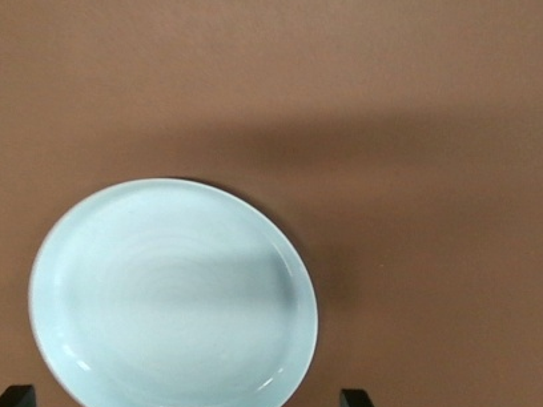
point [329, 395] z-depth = 35.0 cm
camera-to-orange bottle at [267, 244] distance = not visible
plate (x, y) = [173, 310]
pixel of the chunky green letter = chunky green letter not found
